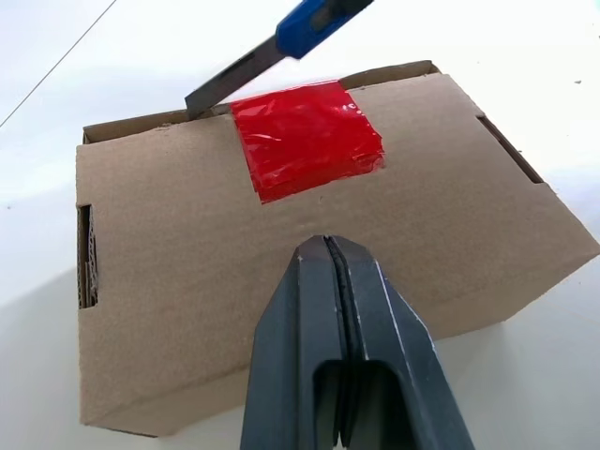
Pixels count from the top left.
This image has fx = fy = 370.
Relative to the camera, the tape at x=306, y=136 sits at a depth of 5.1 inches.
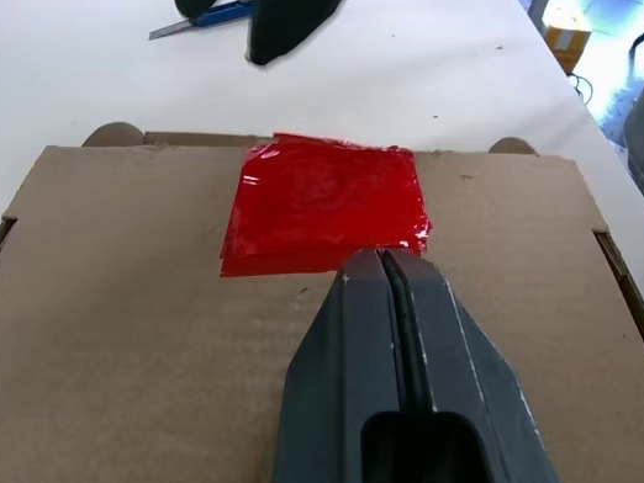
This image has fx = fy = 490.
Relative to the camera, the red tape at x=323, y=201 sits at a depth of 4.7 inches.
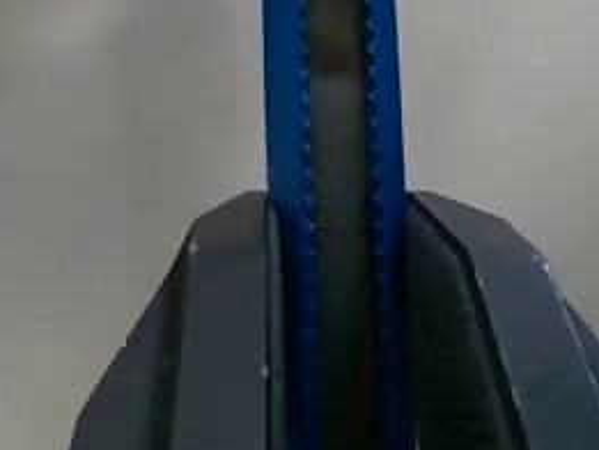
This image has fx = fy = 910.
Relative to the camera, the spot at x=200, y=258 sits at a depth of 3.1 inches.
